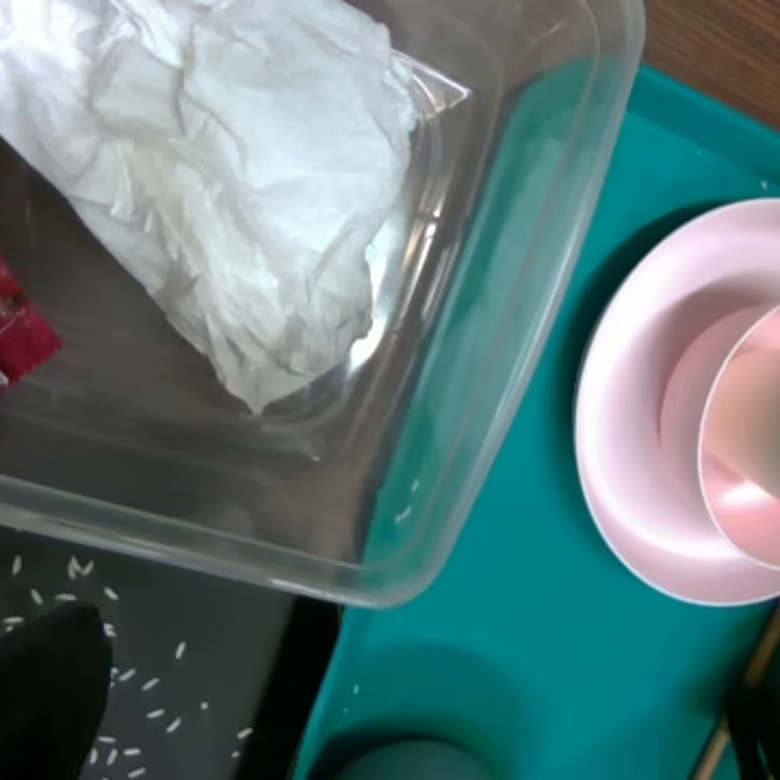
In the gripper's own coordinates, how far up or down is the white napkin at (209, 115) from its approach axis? up: 53 mm
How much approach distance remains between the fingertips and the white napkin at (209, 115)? 165 mm
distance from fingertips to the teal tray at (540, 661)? 257 mm
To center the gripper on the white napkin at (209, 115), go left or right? left
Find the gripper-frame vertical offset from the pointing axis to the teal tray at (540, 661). down: 187 mm
